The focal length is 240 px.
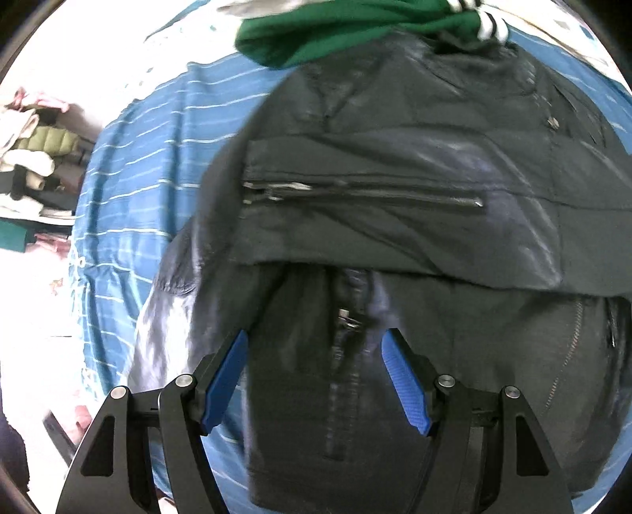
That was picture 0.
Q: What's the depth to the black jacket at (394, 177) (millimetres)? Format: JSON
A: {"estimate_mm": 165}
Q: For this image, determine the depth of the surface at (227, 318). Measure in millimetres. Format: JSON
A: {"estimate_mm": 159}
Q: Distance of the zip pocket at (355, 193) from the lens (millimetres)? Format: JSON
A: {"estimate_mm": 170}
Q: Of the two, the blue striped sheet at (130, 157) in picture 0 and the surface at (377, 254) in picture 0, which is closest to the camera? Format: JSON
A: {"estimate": "surface at (377, 254) in picture 0"}
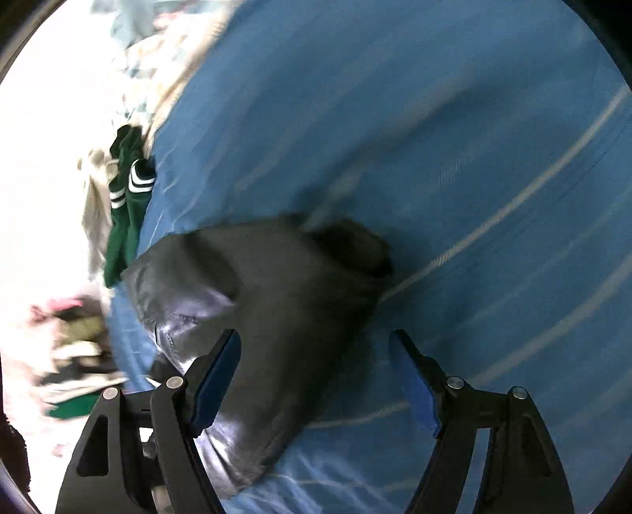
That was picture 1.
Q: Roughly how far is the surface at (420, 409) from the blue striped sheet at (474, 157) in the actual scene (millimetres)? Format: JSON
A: {"estimate_mm": 140}
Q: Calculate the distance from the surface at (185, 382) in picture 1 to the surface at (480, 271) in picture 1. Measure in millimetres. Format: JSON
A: {"estimate_mm": 155}
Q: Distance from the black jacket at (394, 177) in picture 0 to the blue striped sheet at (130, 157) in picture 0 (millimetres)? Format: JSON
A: {"estimate_mm": 394}
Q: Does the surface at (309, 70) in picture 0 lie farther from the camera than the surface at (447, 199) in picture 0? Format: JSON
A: {"estimate": true}
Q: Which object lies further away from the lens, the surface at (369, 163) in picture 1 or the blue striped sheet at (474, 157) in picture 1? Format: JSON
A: {"estimate": "surface at (369, 163) in picture 1"}
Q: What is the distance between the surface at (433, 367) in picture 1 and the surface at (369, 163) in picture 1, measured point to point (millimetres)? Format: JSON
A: {"estimate_mm": 135}
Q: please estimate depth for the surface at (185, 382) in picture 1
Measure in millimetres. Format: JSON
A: {"estimate_mm": 74}
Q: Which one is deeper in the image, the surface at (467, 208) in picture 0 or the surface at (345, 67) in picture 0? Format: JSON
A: {"estimate": "surface at (345, 67) in picture 0"}
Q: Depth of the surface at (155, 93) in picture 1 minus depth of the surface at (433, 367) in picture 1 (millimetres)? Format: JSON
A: {"estimate_mm": 266}
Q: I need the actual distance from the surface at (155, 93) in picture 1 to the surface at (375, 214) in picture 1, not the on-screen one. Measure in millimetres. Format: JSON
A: {"estimate_mm": 556}
